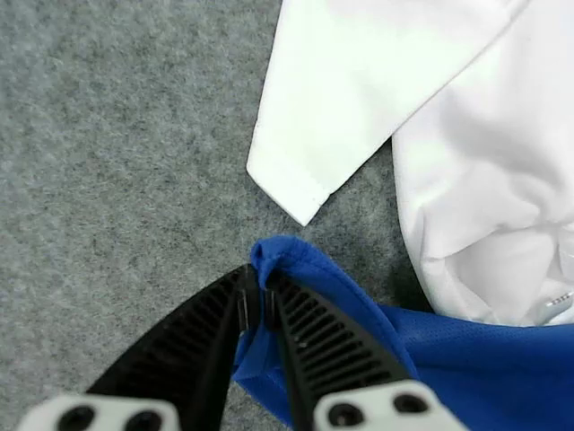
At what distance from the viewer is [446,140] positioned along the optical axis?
15.1 centimetres

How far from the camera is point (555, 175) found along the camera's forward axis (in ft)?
0.461

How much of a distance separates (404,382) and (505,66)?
0.115 meters

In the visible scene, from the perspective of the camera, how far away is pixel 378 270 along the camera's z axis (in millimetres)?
176

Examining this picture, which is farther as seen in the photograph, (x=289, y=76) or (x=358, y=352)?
(x=289, y=76)

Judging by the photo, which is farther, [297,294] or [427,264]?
[427,264]

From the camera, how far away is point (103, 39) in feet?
0.519

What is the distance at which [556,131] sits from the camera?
0.138m

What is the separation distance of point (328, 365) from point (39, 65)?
155 mm

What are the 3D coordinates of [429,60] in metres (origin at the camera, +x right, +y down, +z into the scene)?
(0.054, -0.053, 0.145)

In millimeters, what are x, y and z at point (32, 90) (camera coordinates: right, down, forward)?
(-96, -47, 161)

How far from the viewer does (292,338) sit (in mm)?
97

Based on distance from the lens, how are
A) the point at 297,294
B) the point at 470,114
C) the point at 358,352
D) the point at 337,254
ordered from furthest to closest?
the point at 337,254 > the point at 470,114 > the point at 297,294 > the point at 358,352

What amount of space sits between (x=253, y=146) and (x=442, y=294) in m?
0.093

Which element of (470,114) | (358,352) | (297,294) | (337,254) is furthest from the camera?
(337,254)

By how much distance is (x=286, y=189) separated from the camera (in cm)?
16.1

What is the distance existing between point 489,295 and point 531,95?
0.075 metres

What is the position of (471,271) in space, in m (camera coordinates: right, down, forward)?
(0.075, 0.023, 0.158)

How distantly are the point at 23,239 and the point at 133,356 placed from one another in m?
0.115

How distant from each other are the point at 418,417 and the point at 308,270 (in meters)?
0.065

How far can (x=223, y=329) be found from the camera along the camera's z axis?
0.328ft

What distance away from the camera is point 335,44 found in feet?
0.495

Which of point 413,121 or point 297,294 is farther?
point 413,121
